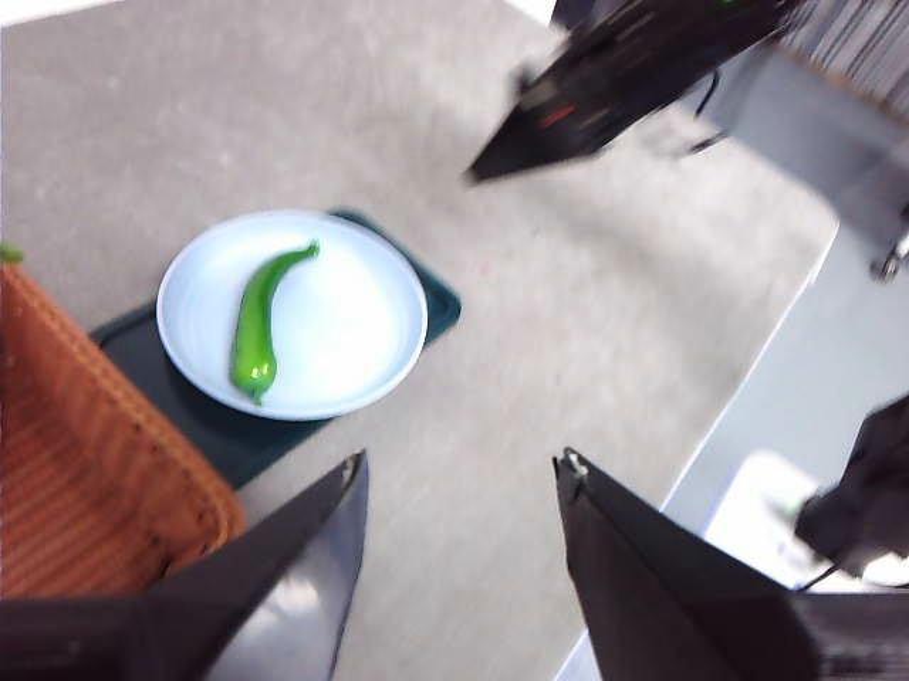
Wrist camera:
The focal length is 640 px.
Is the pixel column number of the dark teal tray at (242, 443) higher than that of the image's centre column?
No

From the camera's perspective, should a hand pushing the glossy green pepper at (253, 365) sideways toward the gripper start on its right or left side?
Left

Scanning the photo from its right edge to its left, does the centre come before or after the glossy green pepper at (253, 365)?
Before

